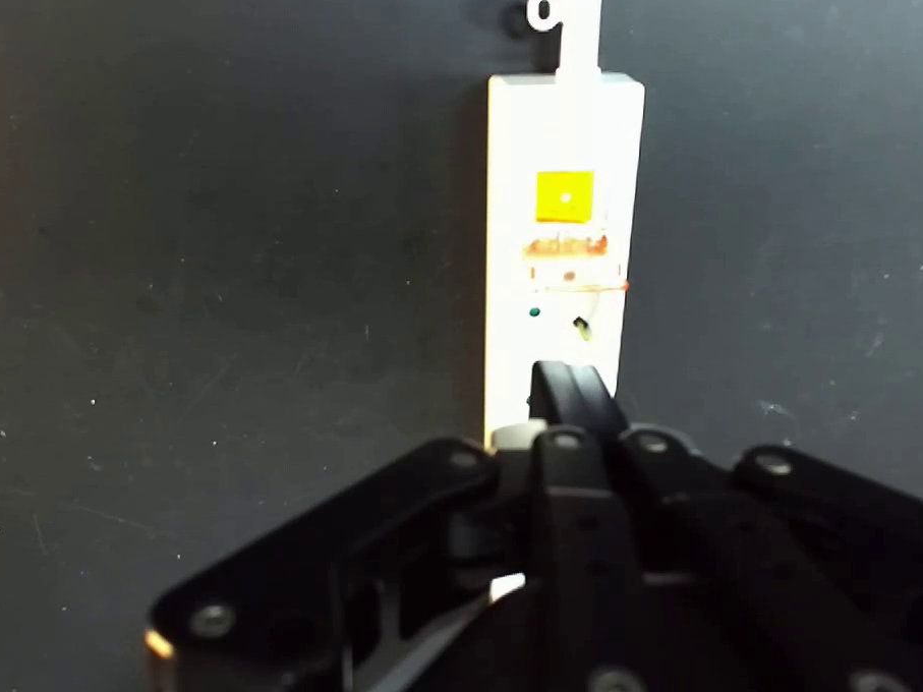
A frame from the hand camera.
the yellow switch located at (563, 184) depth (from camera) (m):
0.275
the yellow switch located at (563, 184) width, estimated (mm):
20
